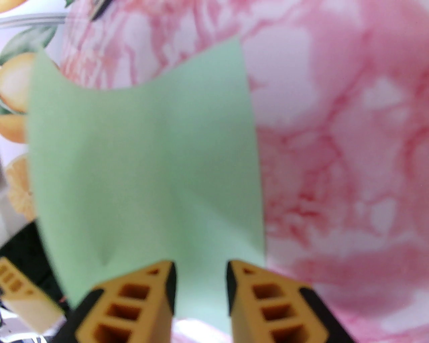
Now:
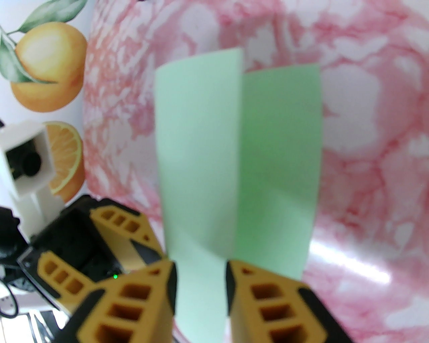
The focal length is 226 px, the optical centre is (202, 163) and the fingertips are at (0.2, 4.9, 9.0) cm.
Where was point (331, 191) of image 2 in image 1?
[276, 176]
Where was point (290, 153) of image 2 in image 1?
[223, 142]
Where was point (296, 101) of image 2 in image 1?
[221, 82]
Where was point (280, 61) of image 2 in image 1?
[201, 45]
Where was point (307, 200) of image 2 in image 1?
[251, 192]
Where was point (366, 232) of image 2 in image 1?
[330, 221]
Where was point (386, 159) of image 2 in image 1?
[336, 121]
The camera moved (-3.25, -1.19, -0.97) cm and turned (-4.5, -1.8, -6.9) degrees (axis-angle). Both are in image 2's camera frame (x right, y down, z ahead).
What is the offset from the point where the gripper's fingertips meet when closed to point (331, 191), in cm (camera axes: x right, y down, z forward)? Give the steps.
Match in image 1: (276, 176)
Lens distortion: too large to triangulate
Estimated depth ~ 9.9 cm
Right of the camera ~ 6.5 cm
Down from the camera ~ 1.4 cm
Offset = (right, down, depth) - fingertips = (6.5, 1.4, 9.9) - (0.2, 4.9, 9.0) = (6.3, -3.5, 0.9) cm
If I closed now, would that point be between the fingertips? no
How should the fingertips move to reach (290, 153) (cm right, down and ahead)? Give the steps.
Match in image 1: (223, 142)
Lens distortion: too large to triangulate
Estimated depth ~ 11.6 cm
Right of the camera ~ 4.7 cm
Down from the camera ~ -0.5 cm
Offset = (right, down, depth) - fingertips = (4.7, -0.5, 11.6) - (0.2, 4.9, 9.0) = (4.5, -5.4, 2.6) cm
If I closed now, would that point be between the fingertips? no
